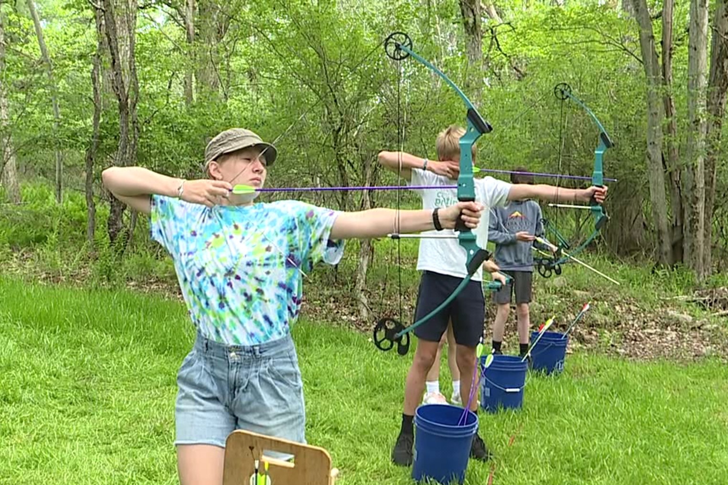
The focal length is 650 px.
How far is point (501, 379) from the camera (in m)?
3.79
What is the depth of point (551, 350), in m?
4.75
